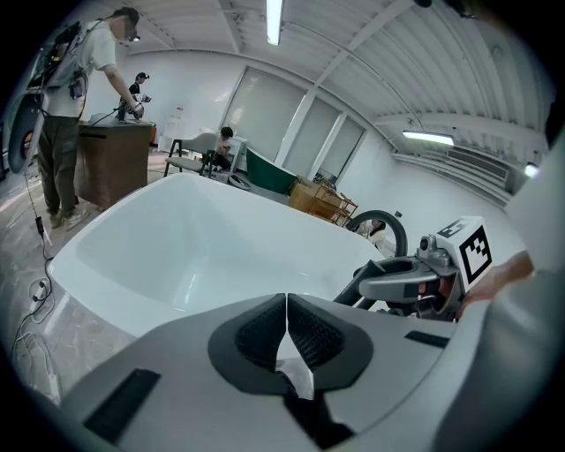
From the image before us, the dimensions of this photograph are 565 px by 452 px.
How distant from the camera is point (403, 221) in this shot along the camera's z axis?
9.186 ft

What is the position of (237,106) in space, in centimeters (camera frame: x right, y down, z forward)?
(-113.8, -284.7, 241.1)

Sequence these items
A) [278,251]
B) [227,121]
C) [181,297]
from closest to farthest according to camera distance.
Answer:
[181,297]
[278,251]
[227,121]

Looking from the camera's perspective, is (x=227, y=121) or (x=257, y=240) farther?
(x=227, y=121)

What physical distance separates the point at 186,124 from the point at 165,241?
143.03 inches

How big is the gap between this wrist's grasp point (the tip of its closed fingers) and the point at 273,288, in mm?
809

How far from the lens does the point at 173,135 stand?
2.34 metres

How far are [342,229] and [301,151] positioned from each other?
3.01m

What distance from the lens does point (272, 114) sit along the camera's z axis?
8.600ft

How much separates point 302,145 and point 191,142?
2.70 m

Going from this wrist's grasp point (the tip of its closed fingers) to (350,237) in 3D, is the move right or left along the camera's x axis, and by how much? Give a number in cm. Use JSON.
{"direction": "right", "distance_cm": 49.2}

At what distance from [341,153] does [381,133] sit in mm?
1274

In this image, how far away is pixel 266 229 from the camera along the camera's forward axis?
79.5 cm

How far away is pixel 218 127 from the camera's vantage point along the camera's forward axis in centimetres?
251.8

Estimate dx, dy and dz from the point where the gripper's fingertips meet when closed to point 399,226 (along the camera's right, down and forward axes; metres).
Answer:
(0.243, -0.054, 0.132)

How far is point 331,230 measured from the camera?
91.1 cm

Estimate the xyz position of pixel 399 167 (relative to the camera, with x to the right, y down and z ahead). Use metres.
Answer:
(3.485, -1.827, 3.146)

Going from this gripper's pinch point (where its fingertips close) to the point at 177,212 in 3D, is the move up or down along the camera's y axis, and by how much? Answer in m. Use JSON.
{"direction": "up", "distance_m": 0.123}

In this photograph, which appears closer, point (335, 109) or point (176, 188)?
point (176, 188)

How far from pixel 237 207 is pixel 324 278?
881mm

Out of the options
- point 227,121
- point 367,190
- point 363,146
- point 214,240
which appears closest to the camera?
point 214,240

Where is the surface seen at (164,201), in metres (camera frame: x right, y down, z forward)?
(-0.517, -0.108, 0.453)

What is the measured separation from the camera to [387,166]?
331.6 cm

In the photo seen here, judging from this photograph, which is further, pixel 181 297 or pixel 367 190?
pixel 367 190

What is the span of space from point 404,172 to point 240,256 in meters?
4.68

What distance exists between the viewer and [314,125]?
113.04 inches

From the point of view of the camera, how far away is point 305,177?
11.757 feet
